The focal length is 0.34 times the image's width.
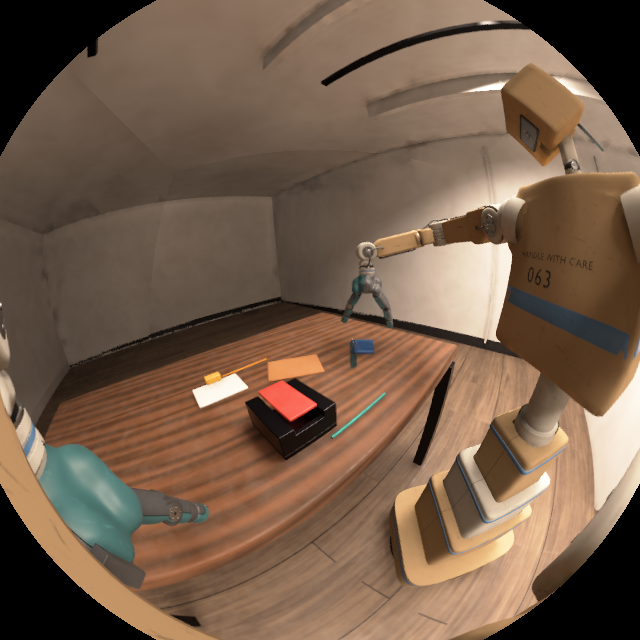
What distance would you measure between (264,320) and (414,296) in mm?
2689

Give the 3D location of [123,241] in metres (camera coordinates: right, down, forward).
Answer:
(-3.679, -1.470, 2.673)

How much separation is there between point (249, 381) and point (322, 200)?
3.69 m

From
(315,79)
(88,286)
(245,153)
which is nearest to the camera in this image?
(315,79)

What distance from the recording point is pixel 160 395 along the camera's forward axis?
2.004 ft

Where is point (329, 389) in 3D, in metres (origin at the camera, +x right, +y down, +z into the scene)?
(0.030, 0.216, 0.649)

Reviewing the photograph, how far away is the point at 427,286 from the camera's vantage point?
2.61 m

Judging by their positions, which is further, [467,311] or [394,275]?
[394,275]

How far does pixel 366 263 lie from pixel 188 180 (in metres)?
3.52

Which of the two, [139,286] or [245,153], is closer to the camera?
[245,153]

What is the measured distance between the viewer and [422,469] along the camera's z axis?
0.97 meters

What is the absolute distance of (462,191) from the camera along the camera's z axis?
1.85 m

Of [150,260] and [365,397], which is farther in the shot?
[150,260]

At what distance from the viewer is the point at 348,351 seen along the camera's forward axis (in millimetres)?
886

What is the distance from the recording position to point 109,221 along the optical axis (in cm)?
235.2

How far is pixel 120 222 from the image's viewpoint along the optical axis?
2.52 meters

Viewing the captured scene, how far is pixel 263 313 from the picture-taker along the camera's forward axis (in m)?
4.51

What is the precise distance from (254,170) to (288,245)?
6.530ft

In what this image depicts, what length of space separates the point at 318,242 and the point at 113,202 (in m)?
3.94

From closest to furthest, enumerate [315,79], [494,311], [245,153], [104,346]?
[315,79]
[494,311]
[245,153]
[104,346]

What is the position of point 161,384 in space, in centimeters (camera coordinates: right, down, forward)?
(-63.5, 25.9, 67.9)

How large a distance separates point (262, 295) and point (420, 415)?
4415 millimetres

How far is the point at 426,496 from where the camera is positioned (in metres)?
0.54
